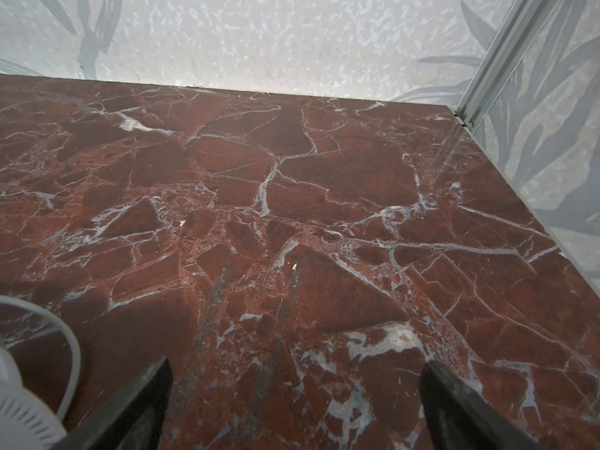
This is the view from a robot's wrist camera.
Q1. What's the depth of pixel (373, 134) in this frame? Report lengths in cm. No need to be exact. Leave out the unit.
A1. 33

Q2. Guess how far pixel (440, 110) is from the lens. Report lengths in cm. No need to be exact. Leave out the unit.
A2. 39

Q3. Which one is farther, camera-wise: pixel (441, 332) or pixel (485, 143)?
A3. pixel (485, 143)

